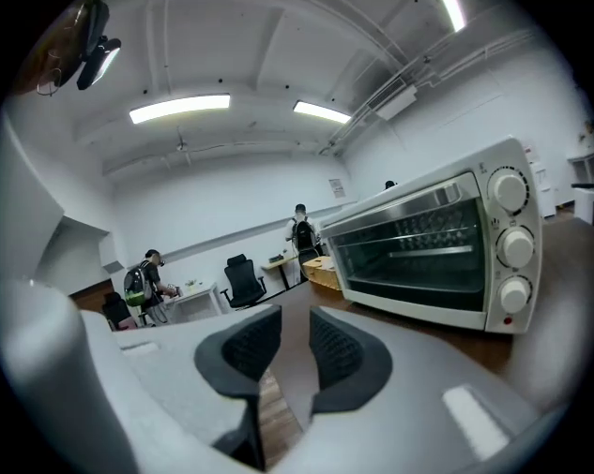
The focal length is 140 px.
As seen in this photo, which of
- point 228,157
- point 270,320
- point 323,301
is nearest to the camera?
point 270,320

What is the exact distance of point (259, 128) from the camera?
2343mm

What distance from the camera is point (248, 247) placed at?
2517 mm

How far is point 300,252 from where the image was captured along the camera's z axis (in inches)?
80.07

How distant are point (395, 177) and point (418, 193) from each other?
3636 millimetres

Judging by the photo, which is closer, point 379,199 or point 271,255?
point 379,199

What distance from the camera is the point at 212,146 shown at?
206.4cm

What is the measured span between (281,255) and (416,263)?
237.6 centimetres

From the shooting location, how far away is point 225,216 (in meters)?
2.385

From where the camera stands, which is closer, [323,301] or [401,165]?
[323,301]

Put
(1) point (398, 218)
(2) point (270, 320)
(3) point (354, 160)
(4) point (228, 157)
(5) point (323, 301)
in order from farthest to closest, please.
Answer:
(3) point (354, 160)
(4) point (228, 157)
(5) point (323, 301)
(1) point (398, 218)
(2) point (270, 320)

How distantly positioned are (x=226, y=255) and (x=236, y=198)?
1.080 m

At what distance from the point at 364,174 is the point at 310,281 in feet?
12.406

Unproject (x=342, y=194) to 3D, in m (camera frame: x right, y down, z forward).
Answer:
(1.256, -1.170, 3.683)

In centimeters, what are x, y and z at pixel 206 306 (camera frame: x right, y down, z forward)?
(-157.0, 121.6, 207.2)

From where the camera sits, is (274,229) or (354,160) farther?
(354,160)

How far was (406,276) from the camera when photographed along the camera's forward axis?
262mm

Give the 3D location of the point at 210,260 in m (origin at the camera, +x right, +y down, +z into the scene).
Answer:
(-1.495, 0.412, 2.212)

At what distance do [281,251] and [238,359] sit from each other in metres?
2.725

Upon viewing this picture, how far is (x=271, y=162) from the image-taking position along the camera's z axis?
2923 mm

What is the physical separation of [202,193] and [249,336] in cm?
288.7

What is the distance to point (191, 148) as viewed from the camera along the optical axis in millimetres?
1873

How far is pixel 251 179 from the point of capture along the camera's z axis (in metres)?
2.674
